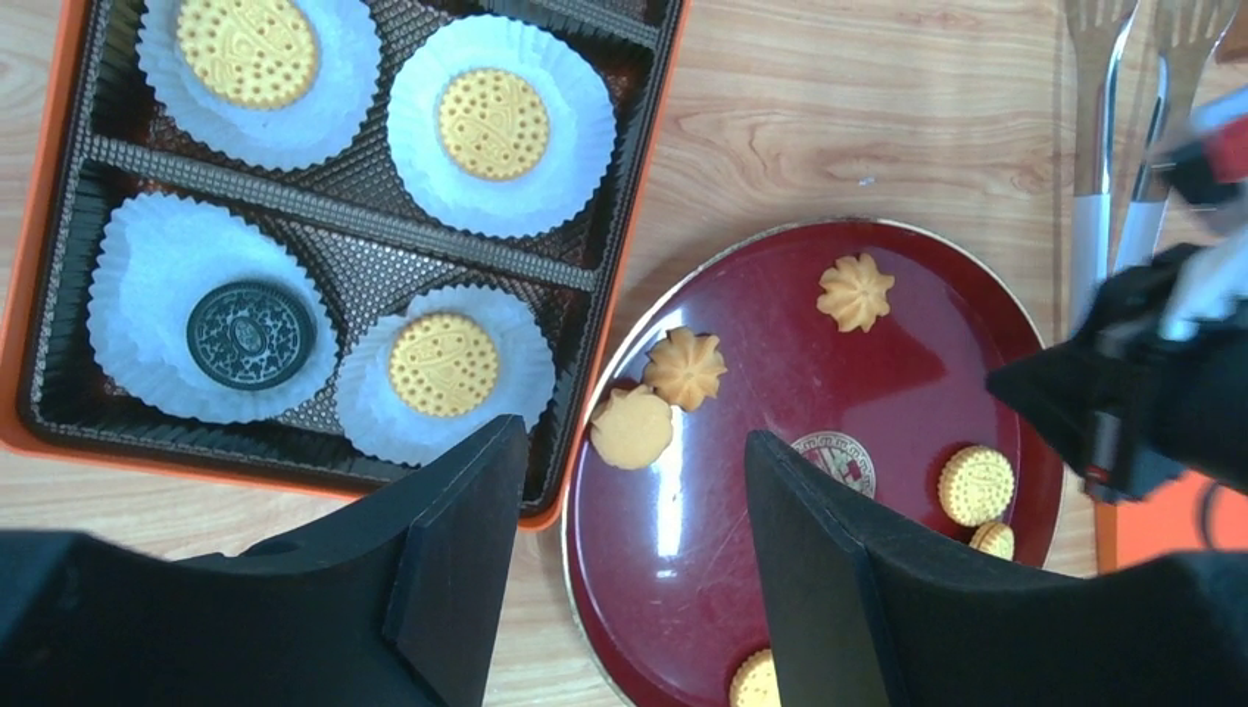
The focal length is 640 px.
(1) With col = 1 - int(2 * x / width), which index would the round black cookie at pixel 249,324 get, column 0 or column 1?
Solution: column 1
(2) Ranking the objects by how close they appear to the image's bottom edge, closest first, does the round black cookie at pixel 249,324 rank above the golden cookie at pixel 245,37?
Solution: yes
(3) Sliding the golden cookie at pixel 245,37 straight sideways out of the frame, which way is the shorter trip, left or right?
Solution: left
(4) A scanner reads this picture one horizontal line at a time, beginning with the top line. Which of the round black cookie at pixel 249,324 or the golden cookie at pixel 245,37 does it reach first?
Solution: the golden cookie
